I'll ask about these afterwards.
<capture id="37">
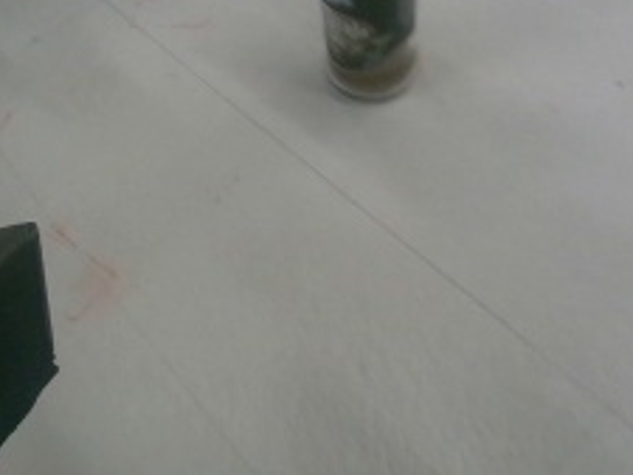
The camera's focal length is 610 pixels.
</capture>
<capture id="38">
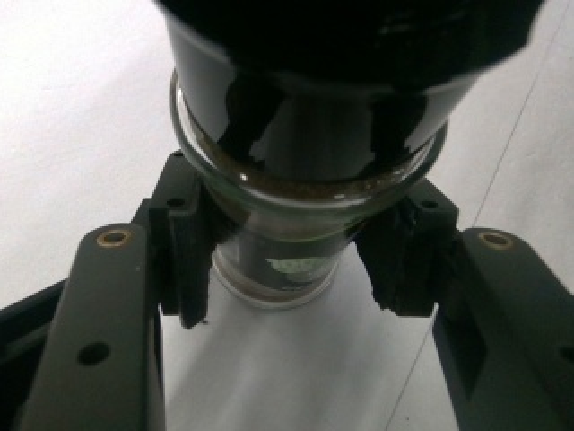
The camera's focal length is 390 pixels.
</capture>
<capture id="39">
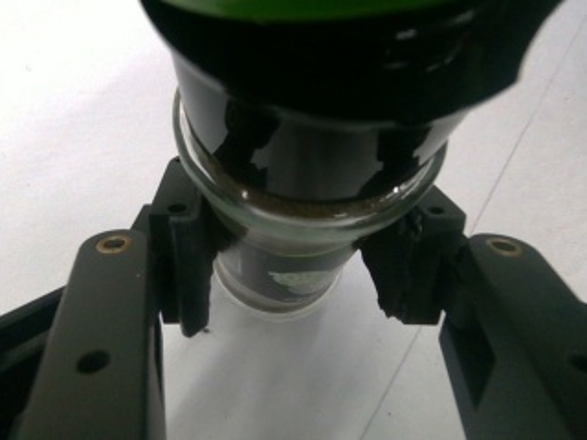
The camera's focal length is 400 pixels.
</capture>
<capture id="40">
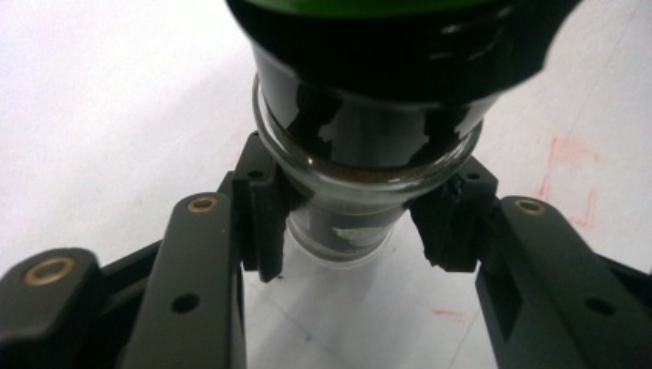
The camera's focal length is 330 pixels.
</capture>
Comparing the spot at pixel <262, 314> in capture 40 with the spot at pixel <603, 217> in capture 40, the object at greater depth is the spot at pixel <603, 217> in capture 40.
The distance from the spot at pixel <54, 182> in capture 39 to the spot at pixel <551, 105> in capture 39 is 222 millimetres.
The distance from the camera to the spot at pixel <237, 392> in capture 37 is 207 millimetres.
